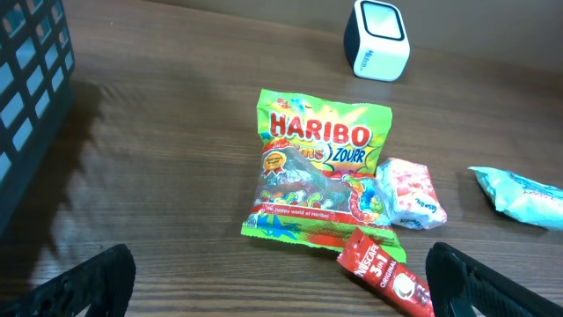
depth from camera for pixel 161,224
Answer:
236 millimeters
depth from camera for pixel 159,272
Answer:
211 millimeters
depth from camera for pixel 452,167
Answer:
367 millimeters
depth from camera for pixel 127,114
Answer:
312 millimeters
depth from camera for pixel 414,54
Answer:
600 millimeters
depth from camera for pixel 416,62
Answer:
573 millimeters
